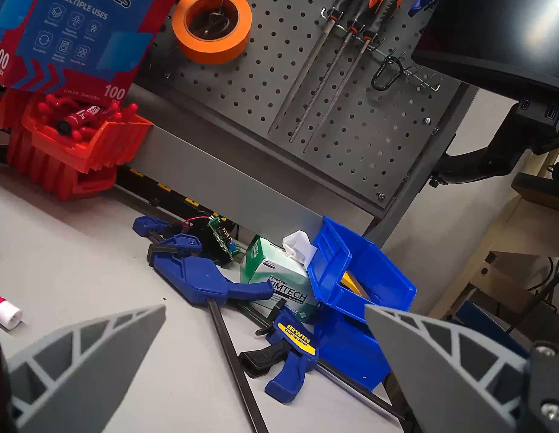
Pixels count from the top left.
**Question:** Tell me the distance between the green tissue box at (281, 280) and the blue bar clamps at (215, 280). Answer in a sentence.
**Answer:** In the real scene, the green tissue box at (281, 280) and the blue bar clamps at (215, 280) are separated by 11.0 centimetres, point to point.

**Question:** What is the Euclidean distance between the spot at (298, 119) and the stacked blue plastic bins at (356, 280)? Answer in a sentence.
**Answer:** The straight-line distance between the spot at (298, 119) and the stacked blue plastic bins at (356, 280) is 27.9 centimetres.

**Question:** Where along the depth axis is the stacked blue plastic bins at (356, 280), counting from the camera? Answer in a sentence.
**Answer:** The depth of the stacked blue plastic bins at (356, 280) is 45.0 centimetres.

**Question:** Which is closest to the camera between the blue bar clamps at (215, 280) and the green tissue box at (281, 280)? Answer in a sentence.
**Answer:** Of the blue bar clamps at (215, 280) and the green tissue box at (281, 280), the one in front from the camera's view is the blue bar clamps.

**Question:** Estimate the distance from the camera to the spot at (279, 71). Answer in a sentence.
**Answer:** From the viewpoint of this photo, the spot at (279, 71) is 47.3 centimetres away.

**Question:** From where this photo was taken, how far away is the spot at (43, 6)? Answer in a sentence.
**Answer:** In camera coordinates, the spot at (43, 6) has a depth of 22.9 centimetres.

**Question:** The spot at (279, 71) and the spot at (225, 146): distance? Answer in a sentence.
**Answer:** The Euclidean distance from the spot at (279, 71) to the spot at (225, 146) measures 15.9 centimetres.

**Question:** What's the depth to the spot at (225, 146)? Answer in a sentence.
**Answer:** Looking through the camera, the spot at (225, 146) is about 53.8 centimetres away.

